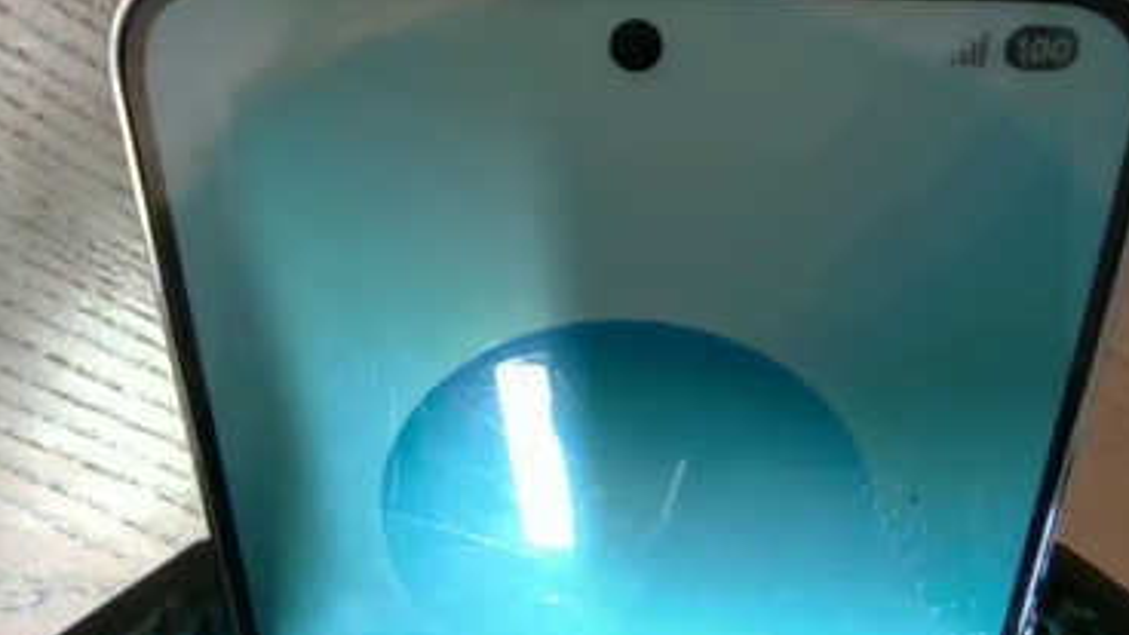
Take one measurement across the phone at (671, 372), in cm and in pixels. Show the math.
Actual size: about 7.0 cm
Endpoints: (179, 372), (1087, 372)
Size in the image = 1087 - 179 = 908 px
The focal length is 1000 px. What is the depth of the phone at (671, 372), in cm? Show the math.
Depth = focal length * actual size / size in the image = 1000 * 7.0 / 908 = 7.7 cm
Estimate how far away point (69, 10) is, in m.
0.167
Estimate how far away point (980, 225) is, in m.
0.070
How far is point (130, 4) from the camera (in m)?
0.067
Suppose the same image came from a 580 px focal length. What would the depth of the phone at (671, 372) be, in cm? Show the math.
Depth = focal length * actual size / size in the image = 580 * 7.0 / 908 = 4.5 cm
